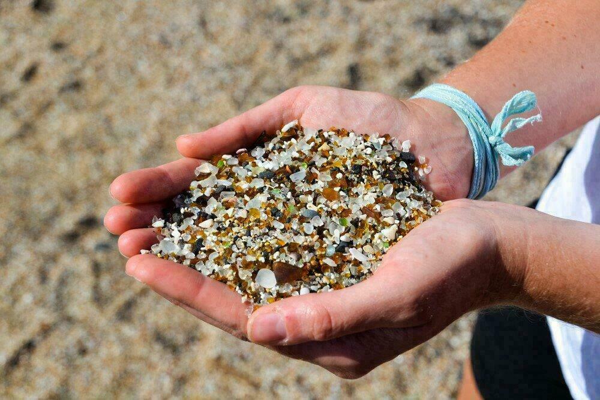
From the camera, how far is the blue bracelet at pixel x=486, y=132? 39.6cm
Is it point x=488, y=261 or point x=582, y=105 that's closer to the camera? Point x=488, y=261
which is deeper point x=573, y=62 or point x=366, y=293 Point x=573, y=62
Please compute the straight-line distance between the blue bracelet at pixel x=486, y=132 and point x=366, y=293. 12.3cm
